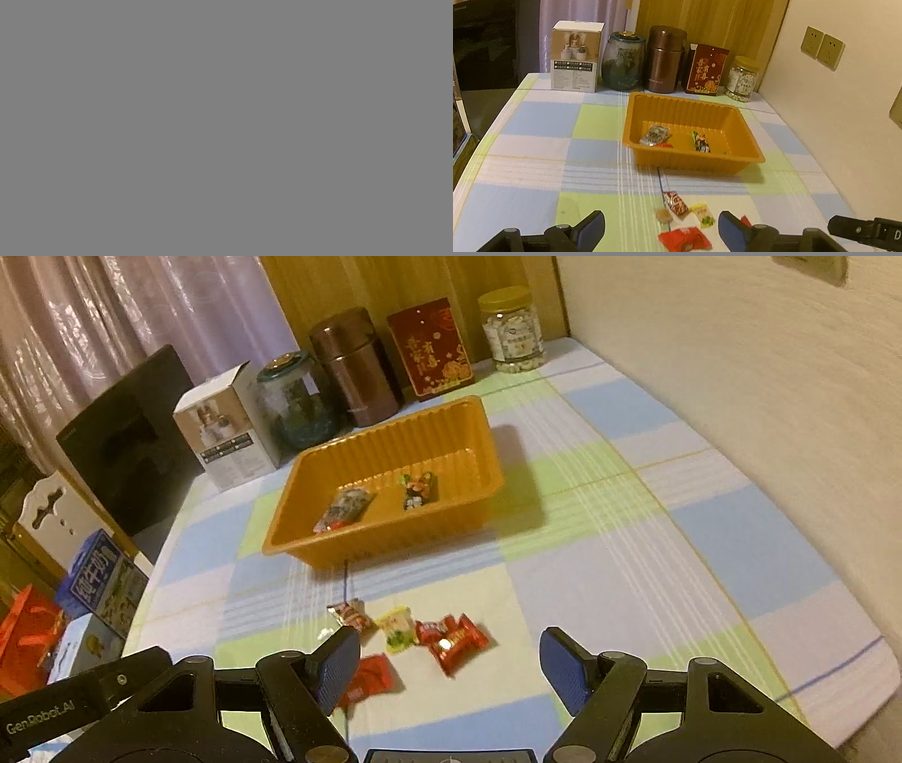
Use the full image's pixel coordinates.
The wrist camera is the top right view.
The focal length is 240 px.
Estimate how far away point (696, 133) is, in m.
0.537
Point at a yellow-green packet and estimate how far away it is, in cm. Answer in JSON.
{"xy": [703, 215], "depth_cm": 37.3}
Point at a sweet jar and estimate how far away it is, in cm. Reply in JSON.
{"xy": [742, 79], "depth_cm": 72.1}
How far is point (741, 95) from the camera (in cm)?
75.2
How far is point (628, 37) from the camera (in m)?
0.591
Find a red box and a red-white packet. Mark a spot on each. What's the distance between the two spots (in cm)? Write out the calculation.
Red box: at (705, 70), depth: about 68.8 cm
Red-white packet: at (676, 204), depth: about 37.7 cm
Offset across the image: about 35.7 cm
Depth offset = 68.8 - 37.7 = 31.1 cm
Total distance = sqrt(offset across the image^2 + depth offset^2) = sqrt(35.7^2 + 31.1^2) = 47.3 cm
